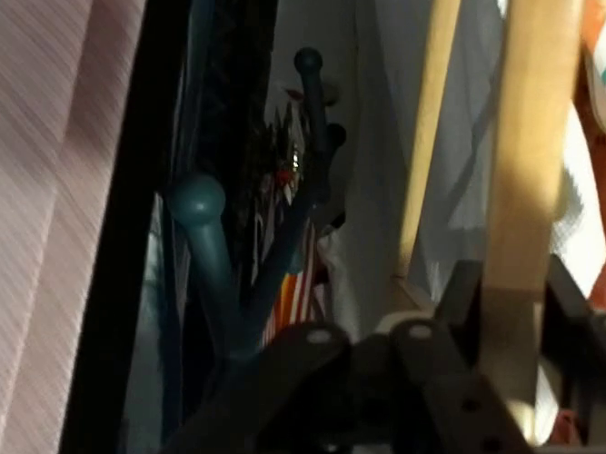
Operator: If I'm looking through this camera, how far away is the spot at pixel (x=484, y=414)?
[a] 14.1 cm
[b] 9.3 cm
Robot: b
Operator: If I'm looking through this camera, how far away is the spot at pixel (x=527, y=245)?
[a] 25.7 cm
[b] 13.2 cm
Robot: b
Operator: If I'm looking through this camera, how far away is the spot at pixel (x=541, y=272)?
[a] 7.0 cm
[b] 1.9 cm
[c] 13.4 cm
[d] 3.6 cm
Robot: c
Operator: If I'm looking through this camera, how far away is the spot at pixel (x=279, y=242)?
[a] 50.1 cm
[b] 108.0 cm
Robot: a
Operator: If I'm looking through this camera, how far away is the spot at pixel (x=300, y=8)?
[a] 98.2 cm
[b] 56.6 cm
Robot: a
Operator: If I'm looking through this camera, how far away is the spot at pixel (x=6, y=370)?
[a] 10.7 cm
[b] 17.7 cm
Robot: b
